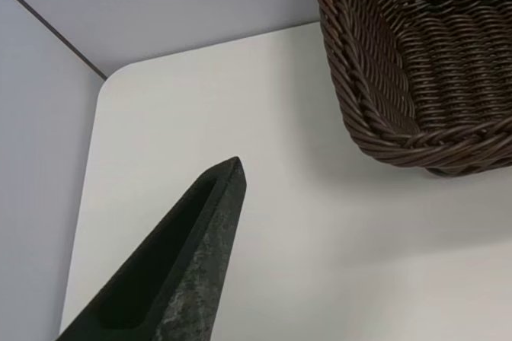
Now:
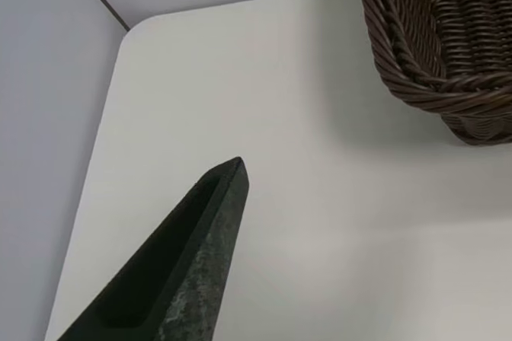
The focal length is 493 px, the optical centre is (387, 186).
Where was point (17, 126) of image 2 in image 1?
[5, 192]
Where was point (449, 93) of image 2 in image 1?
[415, 148]
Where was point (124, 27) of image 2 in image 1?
[101, 77]
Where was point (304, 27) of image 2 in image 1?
[277, 68]
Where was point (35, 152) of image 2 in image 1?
[24, 214]
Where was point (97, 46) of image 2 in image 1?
[76, 100]
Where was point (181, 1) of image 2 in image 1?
[155, 48]
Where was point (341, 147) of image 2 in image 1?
[321, 186]
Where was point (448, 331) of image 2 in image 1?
out of view
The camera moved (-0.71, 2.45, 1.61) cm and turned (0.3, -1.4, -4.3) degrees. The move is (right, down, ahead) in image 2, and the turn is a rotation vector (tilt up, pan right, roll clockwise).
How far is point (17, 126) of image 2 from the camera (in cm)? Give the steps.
In image 1: (5, 192)
Lens distortion: too large to triangulate
Depth by eye ≈ 30.1 cm
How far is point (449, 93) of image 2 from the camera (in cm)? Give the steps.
In image 1: (415, 148)
Lens distortion: small
With the camera's turn undone = (415, 148) rotated by (-0.3, 1.4, 4.3) degrees = (430, 153)
Disparity in y = 153 − 93 = 60 px
Pixels from centre = 153 − 186 = -33 px
Depth = (focal length × move down − pixels from centre × move ahead) / disparity = (493 × 2.45 − (-33) × 1.61) / 60 = (1207.85 − (-53.13)) / 60 = 1260.98 / 60 = 21.0 cm
